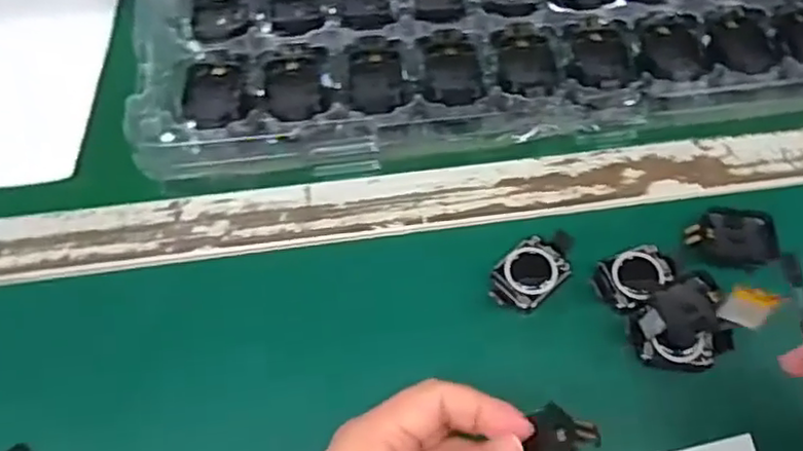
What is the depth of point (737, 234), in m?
0.374
